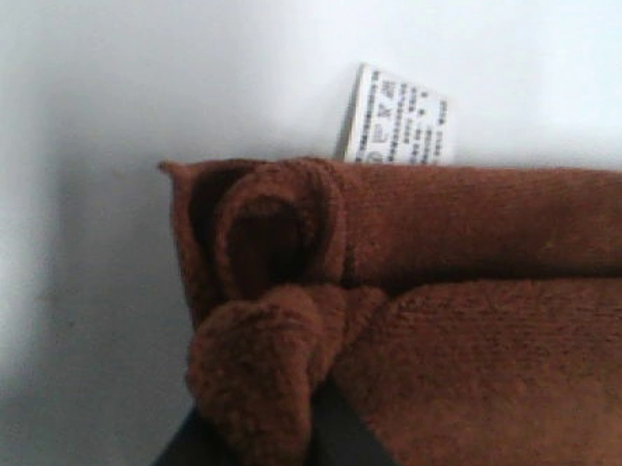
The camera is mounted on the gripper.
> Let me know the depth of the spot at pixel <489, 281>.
Approx. 14.6 centimeters.
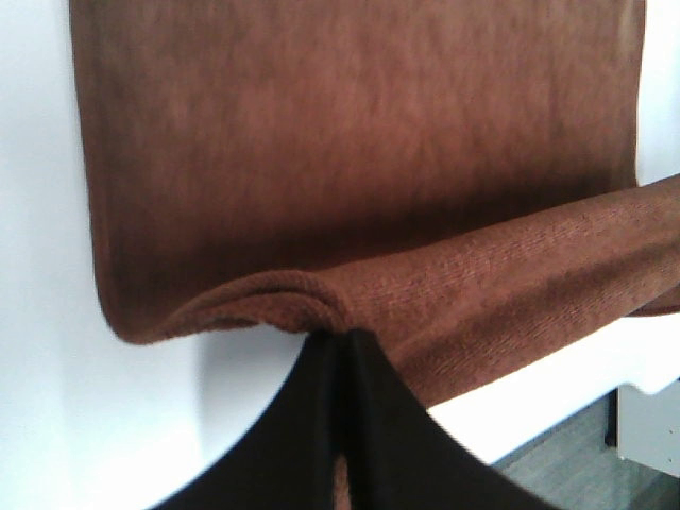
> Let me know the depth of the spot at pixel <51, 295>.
Approx. 14.3 centimeters.
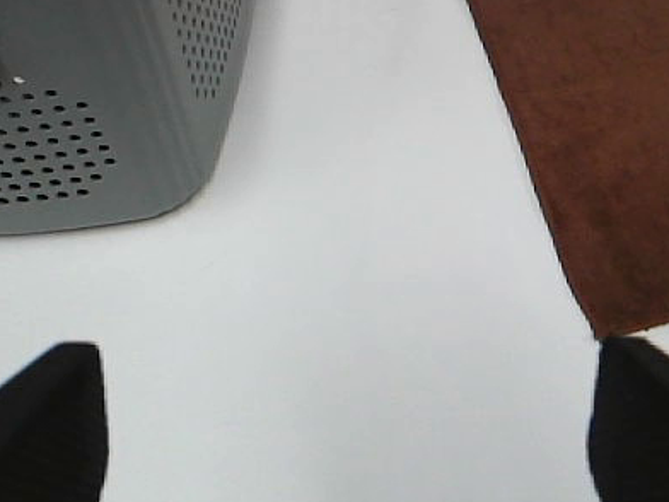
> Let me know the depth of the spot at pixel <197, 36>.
Approx. 43.3 centimeters.
